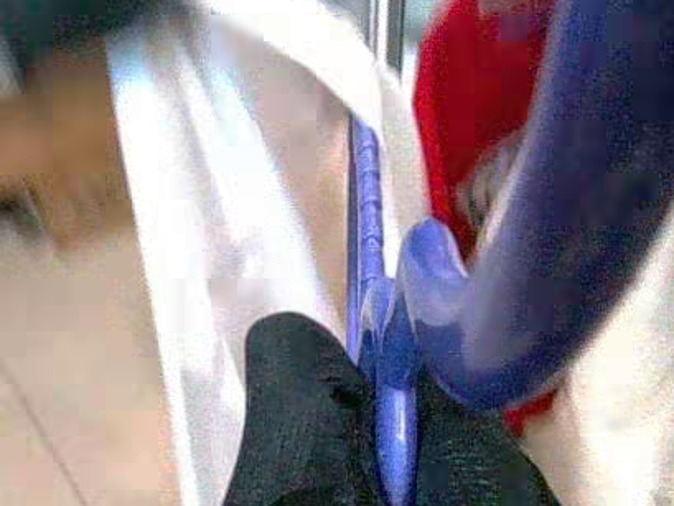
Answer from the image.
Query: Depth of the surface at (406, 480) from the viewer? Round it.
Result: Around 0.07 m.
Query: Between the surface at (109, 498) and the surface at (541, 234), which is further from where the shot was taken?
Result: The surface at (109, 498).
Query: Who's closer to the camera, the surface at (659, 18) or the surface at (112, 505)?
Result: The surface at (659, 18).
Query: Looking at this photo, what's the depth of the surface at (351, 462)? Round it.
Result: Around 0.06 m.
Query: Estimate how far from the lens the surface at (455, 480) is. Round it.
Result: Around 0.06 m.
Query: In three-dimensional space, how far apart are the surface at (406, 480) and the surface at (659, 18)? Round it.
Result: Around 0.05 m.
